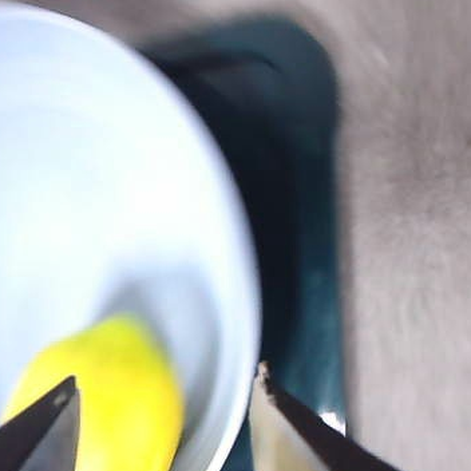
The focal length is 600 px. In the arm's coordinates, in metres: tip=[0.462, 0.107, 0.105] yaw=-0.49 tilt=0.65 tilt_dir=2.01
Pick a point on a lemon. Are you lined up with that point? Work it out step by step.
Lemon: at (110, 424)
Spot straight below the gripper: (295, 371)
Offset right in the image ≈ -0.039 m
Offset up in the image ≈ -0.013 m
Image right, in the arm's axes = (cos(yaw), sin(yaw)) = (cos(-0.49), sin(-0.49)) = (0.882, -0.471)
Image up, in the arm's axes = (-sin(yaw), cos(yaw)) = (0.471, 0.882)
Move = offset right * image right + offset up * image up = -0.039 * (0.882, -0.471) + (-0.013) * (0.471, 0.882) = (-0.041, 0.007) m
Goal = tip + move = (0.462, 0.107) + (-0.041, 0.007) = (0.421, 0.114) m
Length of the move = sqrt((-0.041)^2 + 0.007^2) = 0.042 m
Lined up (within 0.02 m)? 0.042 >= 0.02, so no
